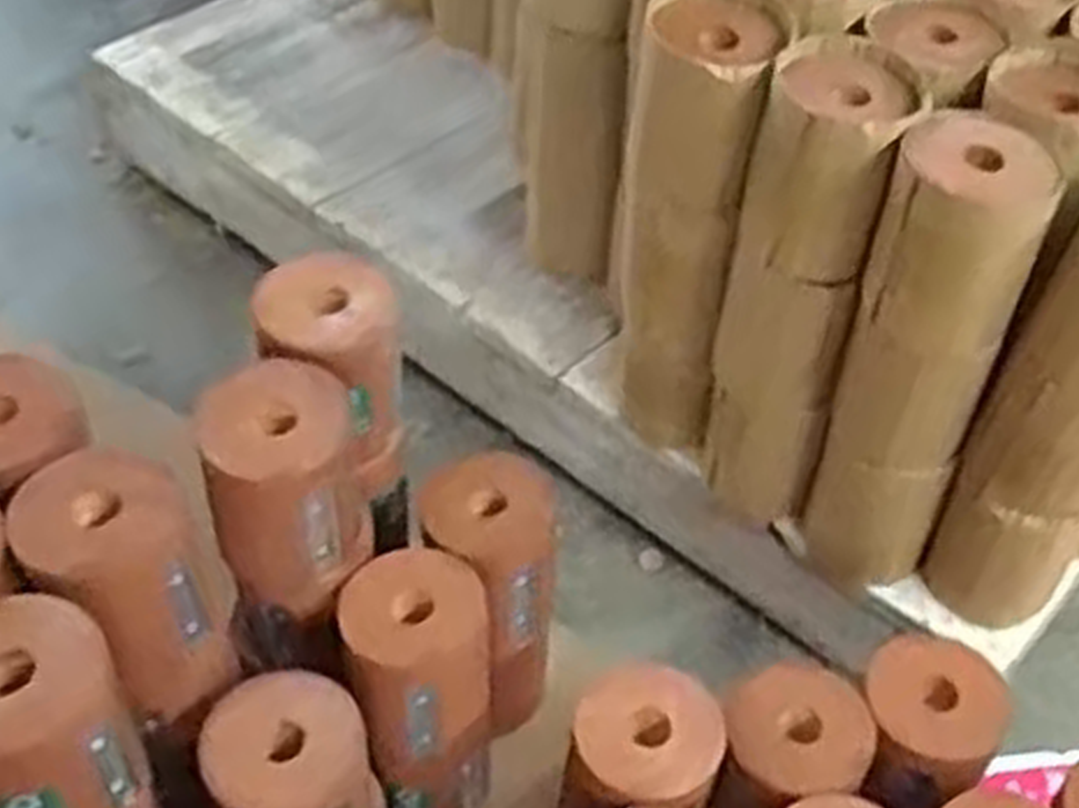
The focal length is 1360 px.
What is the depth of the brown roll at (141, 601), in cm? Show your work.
Opposite edges: (46, 465), (226, 689)
Real size ≈ 14.5 cm
Size in the image = √((226 − 46)² + (689 − 465)²) = 287 px
Depth = focal length × real size / size in the image = 1360 × 14.5 / 287 = 68.7 cm
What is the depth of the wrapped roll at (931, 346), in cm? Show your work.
Opposite edges: (999, 121), (825, 572)
Real size ≈ 28.9 cm
Size in the image = √((999 − 825)² + (572 − 121)²) = 483 px
Depth = focal length × real size / size in the image = 1360 × 28.9 / 483 = 81.4 cm
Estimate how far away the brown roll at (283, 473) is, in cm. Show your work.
Opposite edges: (261, 359), (311, 617)
Real size ≈ 14.2 cm
Size in the image = √((311 − 261)² + (617 − 359)²) = 263 px
Depth = focal length × real size / size in the image = 1360 × 14.2 / 263 = 73.4 cm
